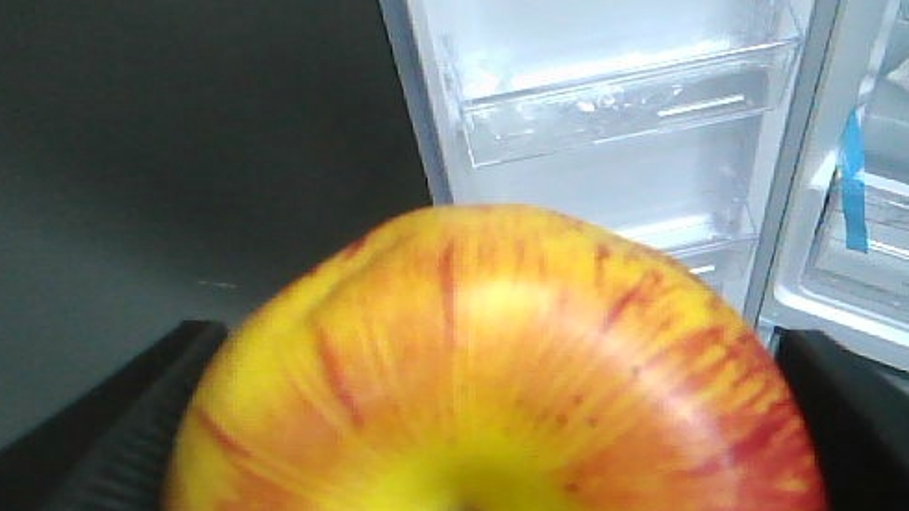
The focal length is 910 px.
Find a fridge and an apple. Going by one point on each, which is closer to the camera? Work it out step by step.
Fridge: at (750, 8), depth ≈ 75.5 cm
Apple: at (498, 424), depth ≈ 8.7 cm
Depths: 8.7 < 75.5
Closer to the camera: apple
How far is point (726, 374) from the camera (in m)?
0.092
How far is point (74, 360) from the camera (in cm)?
137.3
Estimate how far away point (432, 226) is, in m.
0.101
